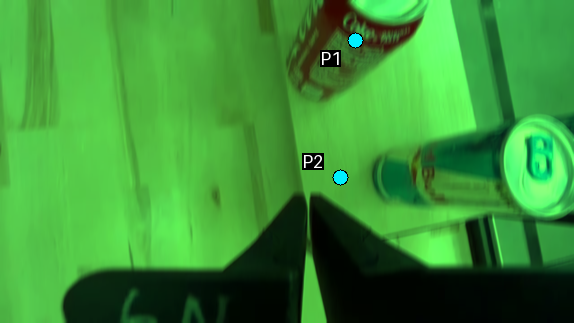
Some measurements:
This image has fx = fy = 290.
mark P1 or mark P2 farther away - mark P2
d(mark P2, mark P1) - 0.13m
